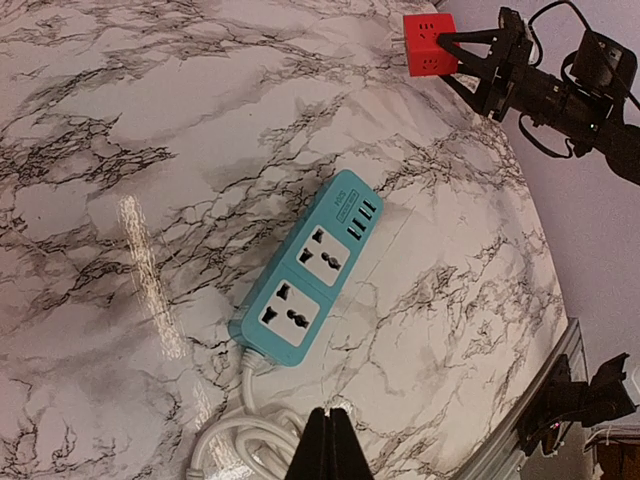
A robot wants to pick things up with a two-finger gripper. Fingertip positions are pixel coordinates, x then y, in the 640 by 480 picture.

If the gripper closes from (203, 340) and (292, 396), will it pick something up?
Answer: No

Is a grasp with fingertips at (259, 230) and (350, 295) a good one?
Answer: Yes

